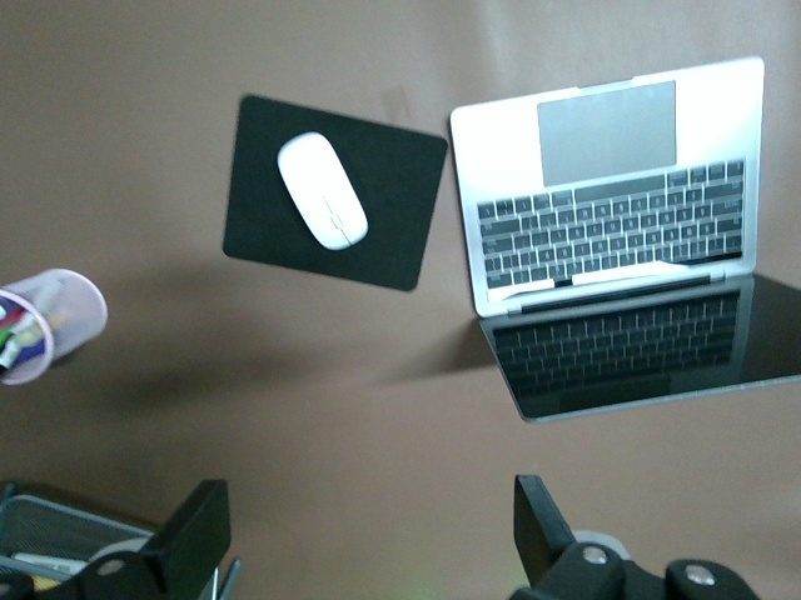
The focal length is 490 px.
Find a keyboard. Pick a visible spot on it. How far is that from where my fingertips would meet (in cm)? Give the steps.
Where the fingertips would meet: pixel (373, 488), depth ≈ 16.4 cm
Keyboard: pixel (680, 215), depth ≈ 49.5 cm
Ahead = object depth - fingertip depth = 49.5 - 16.4 = 33.1 cm
Right of the fingertips ≈ 29.4 cm
Down from the fingertips ≈ -15.5 cm
Straight-line distance = √(ahead² + right² + down²) = √(33.1² + 29.4² + (-15.5)²) = 46.9 cm
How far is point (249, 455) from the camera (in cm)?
57.0
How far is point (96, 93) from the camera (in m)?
0.458
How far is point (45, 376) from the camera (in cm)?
53.8
